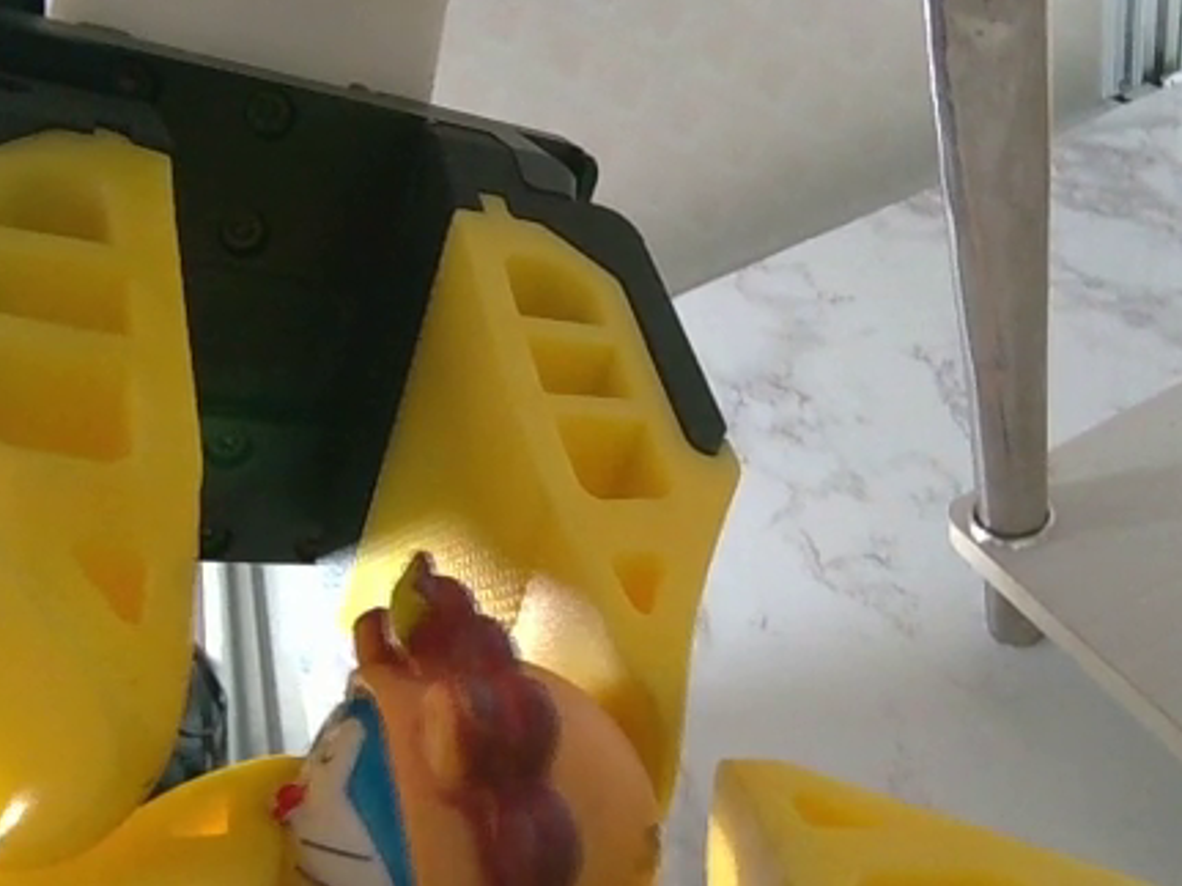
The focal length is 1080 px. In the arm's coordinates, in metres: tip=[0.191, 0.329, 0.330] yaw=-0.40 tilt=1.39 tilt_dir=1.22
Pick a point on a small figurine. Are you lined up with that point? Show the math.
Small figurine: pixel (464, 813)
Going straight down, the gripper lands at: (516, 812)
Offset right in the image ~ 0.002 m
Offset up in the image ~ -0.012 m
Image right, in the arm's axes = (cos(yaw), sin(yaw)) = (cos(-0.40), sin(-0.40)) = (0.921, -0.389)
Image up, in the arm's axes = (-sin(yaw), cos(yaw)) = (0.389, 0.921)
Move = offset right * image right + offset up * image up = 0.002 * (0.921, -0.389) + (-0.012) * (0.389, 0.921) = (-0.003, -0.012) m
Target = tip + move = (0.191, 0.329) + (-0.003, -0.012) = (0.188, 0.317) m
Distance to move = sqrt((-0.003)**2 + (-0.012)**2) = 0.012 m
Lined up (within 0.02 m)? 0.012 < 0.02, so yes
